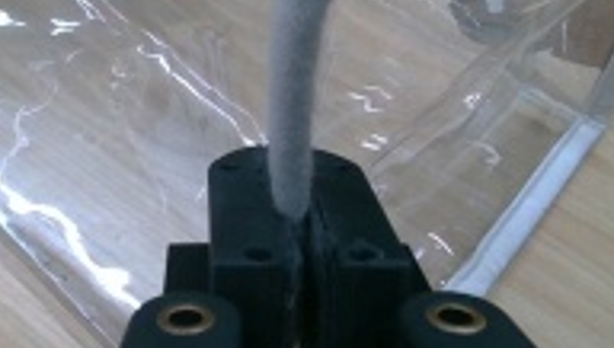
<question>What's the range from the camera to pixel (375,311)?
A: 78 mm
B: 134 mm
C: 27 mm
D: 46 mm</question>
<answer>A</answer>
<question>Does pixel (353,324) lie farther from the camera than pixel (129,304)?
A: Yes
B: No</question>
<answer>B</answer>
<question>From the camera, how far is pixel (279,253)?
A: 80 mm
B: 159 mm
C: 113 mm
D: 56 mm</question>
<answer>A</answer>
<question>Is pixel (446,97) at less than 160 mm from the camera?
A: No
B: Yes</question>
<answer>A</answer>
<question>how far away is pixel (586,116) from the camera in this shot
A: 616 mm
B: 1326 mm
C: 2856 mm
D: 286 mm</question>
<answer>D</answer>
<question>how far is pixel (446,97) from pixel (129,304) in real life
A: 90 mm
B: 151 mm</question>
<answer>B</answer>
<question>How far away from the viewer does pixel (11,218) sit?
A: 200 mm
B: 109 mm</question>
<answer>A</answer>
